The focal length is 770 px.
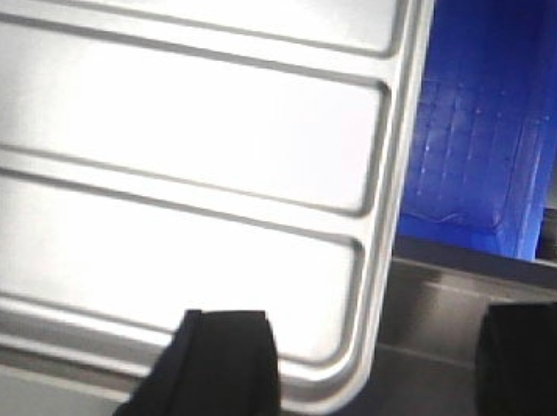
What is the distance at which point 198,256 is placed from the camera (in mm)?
207

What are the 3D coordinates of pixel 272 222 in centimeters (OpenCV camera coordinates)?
(-0.1, 0.4, 20.1)

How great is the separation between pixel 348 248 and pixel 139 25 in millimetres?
79

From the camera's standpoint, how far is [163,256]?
0.209 metres

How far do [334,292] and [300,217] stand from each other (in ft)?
0.069

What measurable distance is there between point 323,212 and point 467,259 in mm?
58

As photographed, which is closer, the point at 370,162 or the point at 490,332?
the point at 490,332

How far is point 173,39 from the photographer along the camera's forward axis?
200mm

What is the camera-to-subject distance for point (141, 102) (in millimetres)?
205

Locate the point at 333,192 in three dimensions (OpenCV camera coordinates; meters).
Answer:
(0.014, -0.004, 0.195)

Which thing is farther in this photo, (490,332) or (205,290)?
(205,290)

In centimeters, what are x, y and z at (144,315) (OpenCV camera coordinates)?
(-3.5, 2.8, 21.3)

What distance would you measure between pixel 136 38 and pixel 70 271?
0.065 m

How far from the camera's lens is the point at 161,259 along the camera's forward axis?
0.209m

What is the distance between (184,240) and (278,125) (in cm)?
3.9

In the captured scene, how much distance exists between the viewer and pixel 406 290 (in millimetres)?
228

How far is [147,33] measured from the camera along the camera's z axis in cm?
20.2

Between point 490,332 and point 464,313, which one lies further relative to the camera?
point 464,313

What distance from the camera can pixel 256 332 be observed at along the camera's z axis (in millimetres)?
100

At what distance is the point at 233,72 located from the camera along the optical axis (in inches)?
7.79

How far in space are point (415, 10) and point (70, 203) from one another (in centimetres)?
10.3
